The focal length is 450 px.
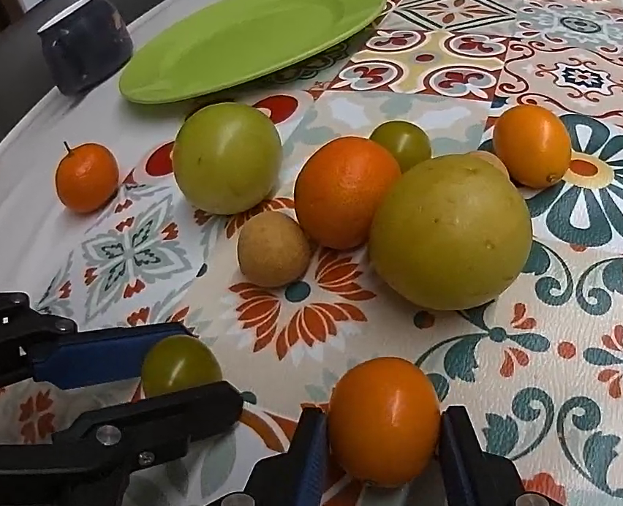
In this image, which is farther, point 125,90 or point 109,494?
point 125,90

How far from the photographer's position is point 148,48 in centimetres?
36.5

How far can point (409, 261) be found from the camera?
0.421 feet

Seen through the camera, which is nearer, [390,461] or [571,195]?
[390,461]

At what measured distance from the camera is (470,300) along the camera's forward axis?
0.419 feet

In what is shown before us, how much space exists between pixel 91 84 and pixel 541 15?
41.2cm

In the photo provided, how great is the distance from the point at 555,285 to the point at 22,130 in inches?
20.37

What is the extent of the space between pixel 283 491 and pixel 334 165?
10.7 cm

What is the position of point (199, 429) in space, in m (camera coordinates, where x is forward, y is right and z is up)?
(0.129, -0.036, -0.053)

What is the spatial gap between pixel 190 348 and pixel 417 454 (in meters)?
0.076

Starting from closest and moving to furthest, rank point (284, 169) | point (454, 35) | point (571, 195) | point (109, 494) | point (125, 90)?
point (109, 494) → point (571, 195) → point (284, 169) → point (454, 35) → point (125, 90)

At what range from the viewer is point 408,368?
113 millimetres

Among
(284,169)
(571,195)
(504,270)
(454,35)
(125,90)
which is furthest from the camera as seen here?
(125,90)

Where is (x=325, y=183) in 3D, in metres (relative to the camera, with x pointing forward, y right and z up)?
(0.154, 0.005, 0.024)

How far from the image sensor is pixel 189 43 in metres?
0.370

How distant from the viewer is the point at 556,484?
10.2 cm

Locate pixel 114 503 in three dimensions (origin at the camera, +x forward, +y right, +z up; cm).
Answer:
(8.4, -4.7, -5.4)

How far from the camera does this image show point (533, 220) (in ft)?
0.534

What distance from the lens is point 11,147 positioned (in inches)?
15.61

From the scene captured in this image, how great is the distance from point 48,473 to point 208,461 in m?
0.066

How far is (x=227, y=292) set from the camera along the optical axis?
181 millimetres

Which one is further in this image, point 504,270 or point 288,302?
point 288,302

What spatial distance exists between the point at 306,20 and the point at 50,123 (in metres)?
0.267
